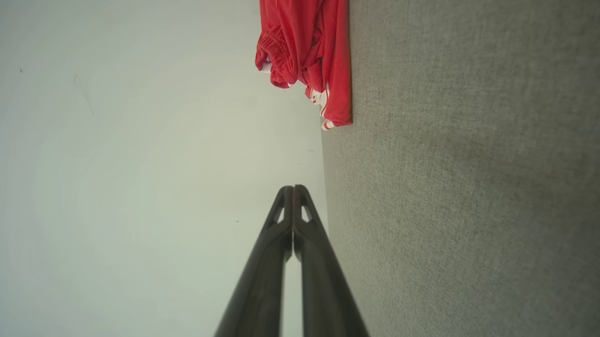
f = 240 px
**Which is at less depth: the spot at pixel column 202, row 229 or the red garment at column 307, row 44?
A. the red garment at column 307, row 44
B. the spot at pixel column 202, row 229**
A.

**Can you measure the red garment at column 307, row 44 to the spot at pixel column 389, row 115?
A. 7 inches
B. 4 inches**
B.

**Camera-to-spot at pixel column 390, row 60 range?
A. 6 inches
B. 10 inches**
A.

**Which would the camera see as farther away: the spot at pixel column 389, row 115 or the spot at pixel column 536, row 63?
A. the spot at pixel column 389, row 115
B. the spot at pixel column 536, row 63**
A.

